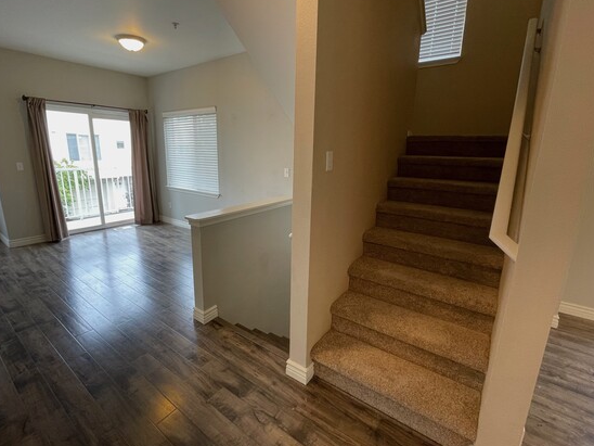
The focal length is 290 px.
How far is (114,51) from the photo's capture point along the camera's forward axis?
12.8 ft

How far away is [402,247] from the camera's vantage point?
216 centimetres

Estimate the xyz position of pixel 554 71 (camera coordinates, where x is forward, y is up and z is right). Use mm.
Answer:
(954, 499, 843)

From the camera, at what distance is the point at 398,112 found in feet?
8.99

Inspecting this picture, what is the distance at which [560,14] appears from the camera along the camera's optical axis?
1014 millimetres

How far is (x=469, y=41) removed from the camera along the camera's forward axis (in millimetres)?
3284

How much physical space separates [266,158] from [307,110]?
2.56 meters

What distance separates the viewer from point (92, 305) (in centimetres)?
264

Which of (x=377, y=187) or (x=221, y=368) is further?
(x=377, y=187)

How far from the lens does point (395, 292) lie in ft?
6.58

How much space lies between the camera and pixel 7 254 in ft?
12.5

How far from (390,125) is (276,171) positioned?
5.72 ft

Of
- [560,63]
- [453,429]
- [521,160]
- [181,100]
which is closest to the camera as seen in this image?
[560,63]

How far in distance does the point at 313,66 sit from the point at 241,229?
1.63 m

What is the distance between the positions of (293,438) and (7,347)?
7.09ft

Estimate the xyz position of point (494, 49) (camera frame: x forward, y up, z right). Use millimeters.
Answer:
(3176, 1914, 2175)

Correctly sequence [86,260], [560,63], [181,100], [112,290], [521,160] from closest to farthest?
1. [560,63]
2. [521,160]
3. [112,290]
4. [86,260]
5. [181,100]

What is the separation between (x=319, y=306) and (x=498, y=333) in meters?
0.95

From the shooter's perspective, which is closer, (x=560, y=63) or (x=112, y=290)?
(x=560, y=63)

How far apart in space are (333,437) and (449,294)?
104cm

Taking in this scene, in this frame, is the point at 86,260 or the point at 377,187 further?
the point at 86,260

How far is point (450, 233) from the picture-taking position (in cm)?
219

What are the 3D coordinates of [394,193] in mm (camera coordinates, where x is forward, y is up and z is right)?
(2635, 270, 877)
